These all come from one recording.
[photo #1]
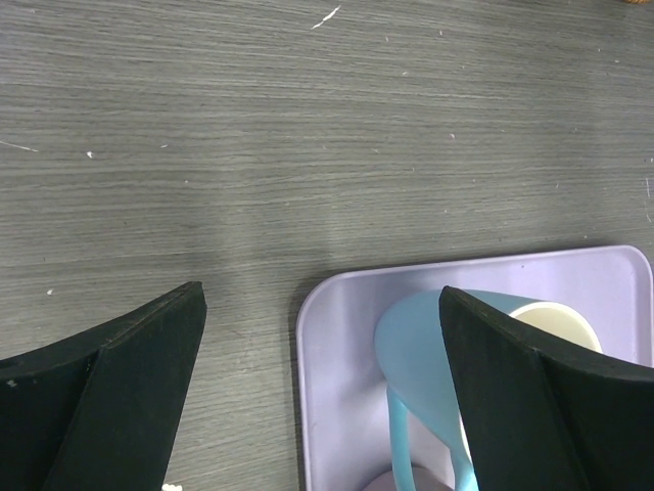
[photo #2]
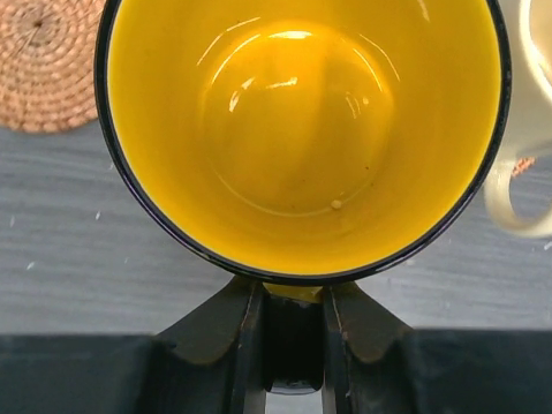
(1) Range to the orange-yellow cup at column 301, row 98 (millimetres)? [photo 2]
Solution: 150 mm.
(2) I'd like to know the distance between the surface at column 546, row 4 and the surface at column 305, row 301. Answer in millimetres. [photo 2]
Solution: 178 mm.
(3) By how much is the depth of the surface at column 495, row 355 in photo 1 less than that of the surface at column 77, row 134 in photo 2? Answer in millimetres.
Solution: 143 mm.
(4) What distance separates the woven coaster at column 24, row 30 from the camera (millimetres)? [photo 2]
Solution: 237 mm.
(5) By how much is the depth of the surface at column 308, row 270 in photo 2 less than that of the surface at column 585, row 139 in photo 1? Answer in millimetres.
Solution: 220 mm.
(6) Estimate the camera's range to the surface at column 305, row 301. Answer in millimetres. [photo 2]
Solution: 105 mm.
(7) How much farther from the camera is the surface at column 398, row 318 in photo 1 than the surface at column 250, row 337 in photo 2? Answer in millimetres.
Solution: 143 mm.
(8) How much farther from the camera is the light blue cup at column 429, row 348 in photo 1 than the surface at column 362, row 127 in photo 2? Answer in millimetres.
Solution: 42 mm.
